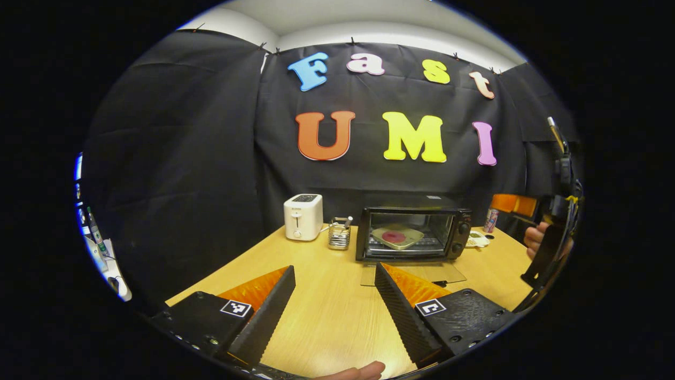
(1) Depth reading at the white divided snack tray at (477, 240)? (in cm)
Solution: The depth is 47.5 cm.
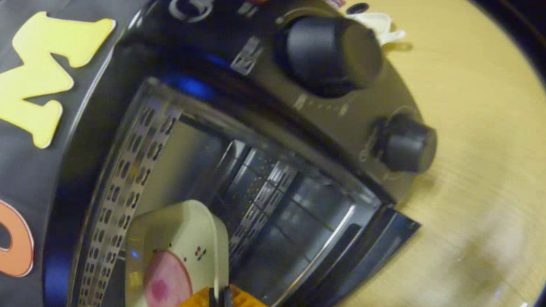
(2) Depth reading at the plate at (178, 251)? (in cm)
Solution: The depth is 16.4 cm.
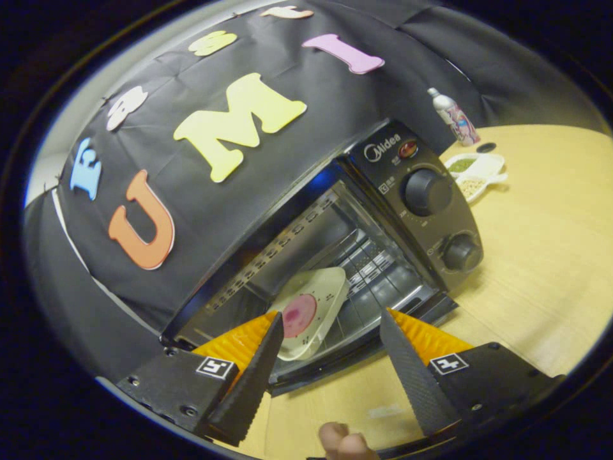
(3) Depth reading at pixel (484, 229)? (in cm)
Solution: The depth is 19.8 cm.
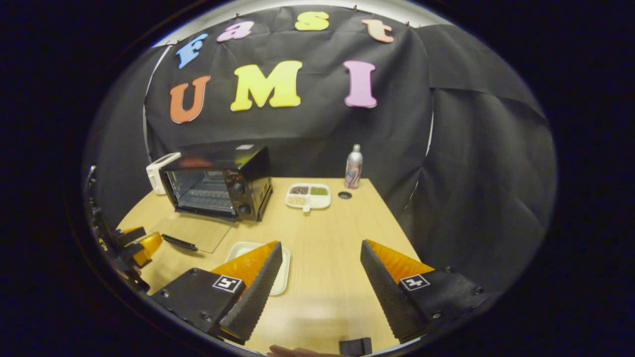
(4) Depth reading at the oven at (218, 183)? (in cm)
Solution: The depth is 54.5 cm.
